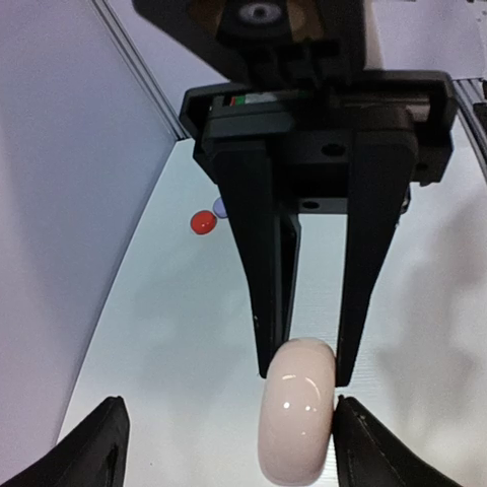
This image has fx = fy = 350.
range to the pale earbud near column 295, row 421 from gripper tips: 0.021 metres
